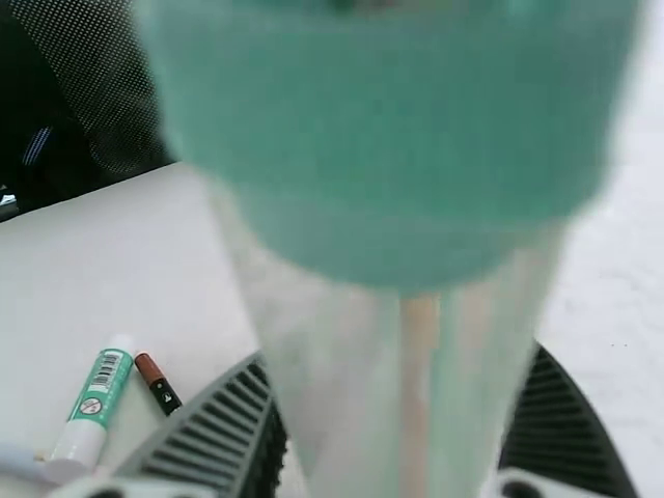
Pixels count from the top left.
**How far does the camera sit from the spot at <632, 363> (centimetres)?**
Close to 21.9 cm.

**Compute the depth of the spot at <571, 259> in camera coordinates. Report lengths in centimetres.**
26.3 cm from the camera.

**Compare the depth of the spot at <647, 432> and the spot at <60, 279>. Which is farther?**
The spot at <60, 279>.

**Which one's nearer, the spot at <144, 240> or the spot at <38, 423>?**
The spot at <38, 423> is nearer.

**From where this photo was taken, how far away is the spot at <611, 387> (centimetres)?**
21.4 cm from the camera.

